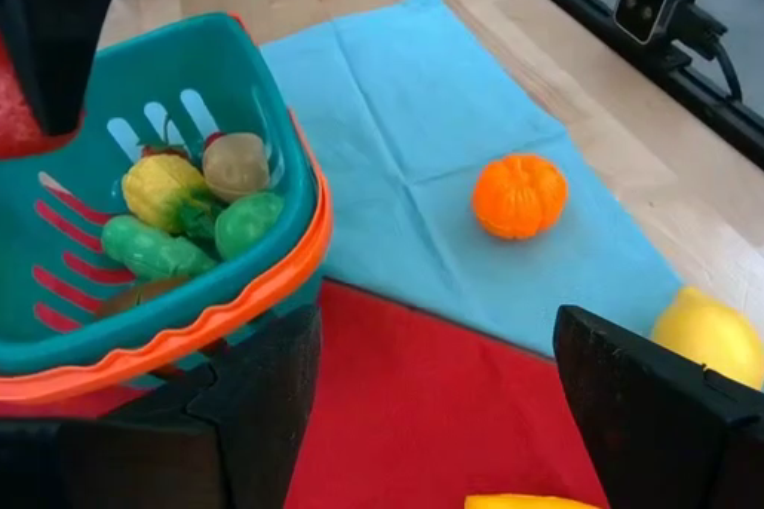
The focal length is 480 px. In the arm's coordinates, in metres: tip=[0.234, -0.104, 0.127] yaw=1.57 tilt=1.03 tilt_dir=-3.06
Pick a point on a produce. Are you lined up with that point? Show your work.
Produce: at (249, 217)
Where the gripper would land if lowered straight down: (463, 478)
Error right in the image ≈ -0.103 m
Error up in the image ≈ 0.124 m
Image right, in the arm's axes = (cos(yaw), sin(yaw)) = (cos(1.57), sin(1.57)) = (0.001, 1.000)
Image up, in the arm's axes = (-sin(yaw), cos(yaw)) = (-1.000, 0.001)
Move = error right × image right + error up × image up = -0.103 × (0.001, 1.000) + 0.124 × (-1.000, 0.001) = (-0.124, -0.103) m
Goal = tip + move = (0.234, -0.104) + (-0.124, -0.103) = (0.110, -0.207) m
Distance to move = √((-0.124)² + (-0.103)²) = 0.161 m
Lined up (within 0.02 m)? 0.161 ≥ 0.02, so no
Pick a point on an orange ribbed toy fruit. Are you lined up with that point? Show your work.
Orange ribbed toy fruit: at (519, 196)
Where the gripper would land if lowered straight down: (463, 478)
Error right in the image ≈ 0.044 m
Error up in the image ≈ 0.131 m
Image right, in the arm's axes = (cos(yaw), sin(yaw)) = (cos(1.57), sin(1.57)) = (0.001, 1.000)
Image up, in the arm's axes = (-sin(yaw), cos(yaw)) = (-1.000, 0.001)
Move = error right × image right + error up × image up = 0.044 × (0.001, 1.000) + 0.131 × (-1.000, 0.001) = (-0.131, 0.044) m
Goal = tip + move = (0.234, -0.104) + (-0.131, 0.044) = (0.103, -0.060) m
Distance to move = √((-0.131)² + 0.044²) = 0.138 m
Lined up (within 0.02 m)? 0.138 ≥ 0.02, so no
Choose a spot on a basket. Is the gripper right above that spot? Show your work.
Basket: at (28, 273)
Where the gripper would land if lowered straight down: (463, 478)
Error right in the image ≈ -0.210 m
Error up in the image ≈ 0.089 m
Image right, in the arm's axes = (cos(yaw), sin(yaw)) = (cos(1.57), sin(1.57)) = (0.001, 1.000)
Image up, in the arm's axes = (-sin(yaw), cos(yaw)) = (-1.000, 0.001)
Move = error right × image right + error up × image up = -0.210 × (0.001, 1.000) + 0.089 × (-1.000, 0.001) = (-0.089, -0.210) m
Goal = tip + move = (0.234, -0.104) + (-0.089, -0.210) = (0.145, -0.314) m
Distance to move = √((-0.089)² + (-0.210)²) = 0.228 m
Lined up (within 0.02 m)? 0.228 ≥ 0.02, so no
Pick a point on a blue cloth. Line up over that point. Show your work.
Blue cloth: at (414, 110)
Where the gripper would land if lowered straight down: (463, 478)
Error right in the image ≈ -0.013 m
Error up in the image ≈ 0.260 m
Image right, in the arm's axes = (cos(yaw), sin(yaw)) = (cos(1.57), sin(1.57)) = (0.001, 1.000)
Image up, in the arm's axes = (-sin(yaw), cos(yaw)) = (-1.000, 0.001)
Move = error right × image right + error up × image up = -0.013 × (0.001, 1.000) + 0.260 × (-1.000, 0.001) = (-0.260, -0.013) m
Goal = tip + move = (0.234, -0.104) + (-0.260, -0.013) = (-0.026, -0.117) m
Distance to move = √((-0.260)² + (-0.013)²) = 0.260 m
Lined up before the move (within 0.02 m)? 0.260 ≥ 0.02, so no
